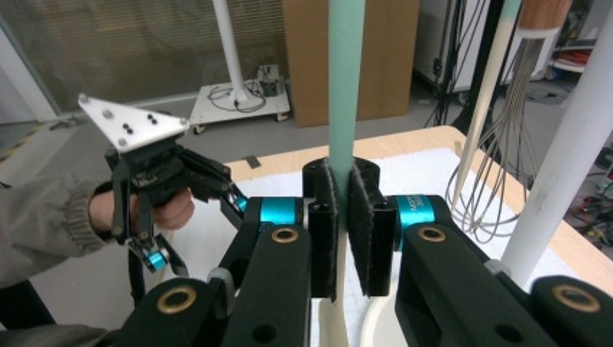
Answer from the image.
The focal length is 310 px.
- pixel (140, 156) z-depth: 27.7 centimeters
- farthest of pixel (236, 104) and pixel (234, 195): pixel (236, 104)
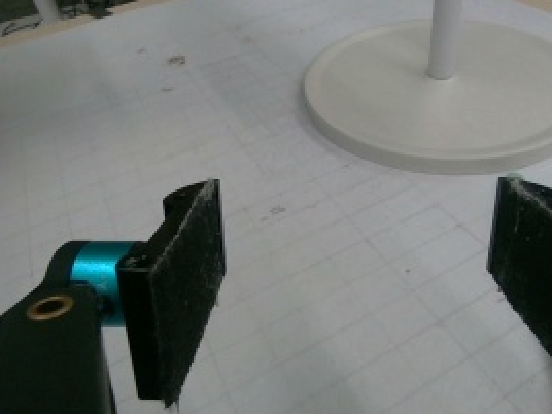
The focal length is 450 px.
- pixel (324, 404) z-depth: 17.7 centimeters
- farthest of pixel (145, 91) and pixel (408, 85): pixel (145, 91)
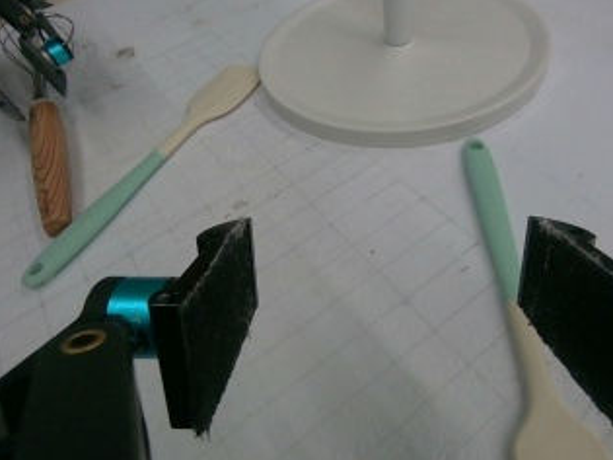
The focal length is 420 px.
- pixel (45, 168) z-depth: 27.0 centimeters
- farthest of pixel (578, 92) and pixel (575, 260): pixel (578, 92)
